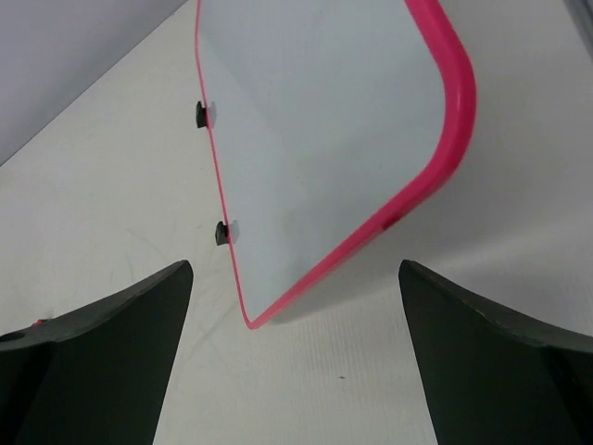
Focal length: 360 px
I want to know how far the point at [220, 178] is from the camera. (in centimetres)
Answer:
Approx. 38.6 centimetres
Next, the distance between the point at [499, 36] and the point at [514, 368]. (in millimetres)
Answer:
Approx. 283 millimetres
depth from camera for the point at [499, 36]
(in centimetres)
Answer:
Approx. 26.9 centimetres
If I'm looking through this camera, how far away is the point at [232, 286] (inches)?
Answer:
Approx. 14.6 inches
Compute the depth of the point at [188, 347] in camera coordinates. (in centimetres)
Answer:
Approx. 38.9 centimetres
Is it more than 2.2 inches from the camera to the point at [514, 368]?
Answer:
Yep
